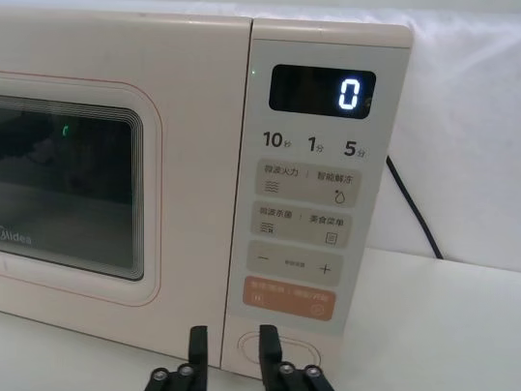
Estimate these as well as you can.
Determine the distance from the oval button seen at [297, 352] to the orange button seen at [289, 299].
Just about 1.7 in.
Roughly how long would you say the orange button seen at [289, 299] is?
Roughly 2.3 in.
